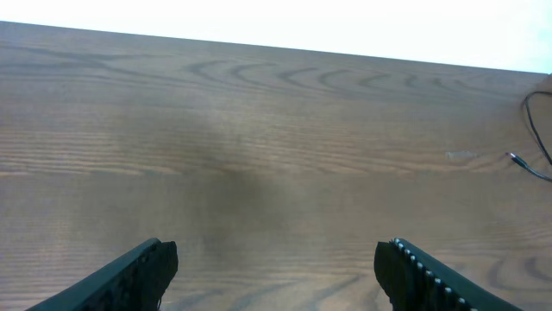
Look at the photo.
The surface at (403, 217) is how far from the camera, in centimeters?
50.8
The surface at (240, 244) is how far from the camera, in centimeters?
43.0
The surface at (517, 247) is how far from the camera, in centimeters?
52.1
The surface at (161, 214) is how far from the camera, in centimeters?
42.9
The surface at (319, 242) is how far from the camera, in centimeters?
45.5
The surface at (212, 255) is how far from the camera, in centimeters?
41.3
